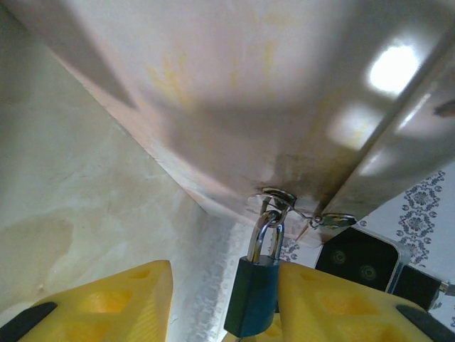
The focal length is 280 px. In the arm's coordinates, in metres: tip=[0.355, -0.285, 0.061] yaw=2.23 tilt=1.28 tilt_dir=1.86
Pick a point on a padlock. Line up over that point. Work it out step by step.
Padlock: pixel (257, 296)
Going straight down, the gripper lands at: (225, 275)
Gap right in the picture ≈ -0.001 m
Gap up in the picture ≈ -0.007 m
Picture right, in the arm's axes = (cos(yaw), sin(yaw)) = (cos(2.23), sin(2.23)) = (-0.612, 0.790)
Picture up, in the arm's axes = (-sin(yaw), cos(yaw)) = (-0.790, -0.612)
Move = gap right × picture right + gap up × picture up = -0.001 × (-0.612, 0.790) + (-0.007) × (-0.790, -0.612) = (0.006, 0.003) m
Goal = tip + move = (0.355, -0.285) + (0.006, 0.003) = (0.361, -0.282) m
Length of the move = √(0.006² + 0.003²) = 0.007 m
Lined up to begin with (within 0.02 m)? 0.007 < 0.02, so yes
